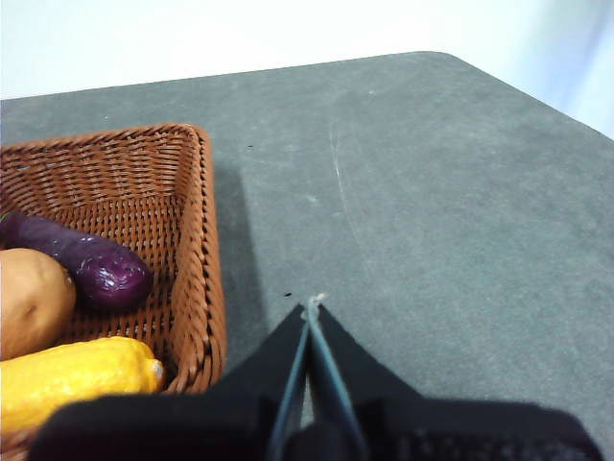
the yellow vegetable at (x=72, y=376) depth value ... 19 cm
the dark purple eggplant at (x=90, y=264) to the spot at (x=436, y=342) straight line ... 21 cm
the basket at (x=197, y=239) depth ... 25 cm
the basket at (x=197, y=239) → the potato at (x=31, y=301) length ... 9 cm
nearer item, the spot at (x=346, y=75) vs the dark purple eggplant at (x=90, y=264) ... the dark purple eggplant at (x=90, y=264)
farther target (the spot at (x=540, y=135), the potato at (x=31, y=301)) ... the spot at (x=540, y=135)
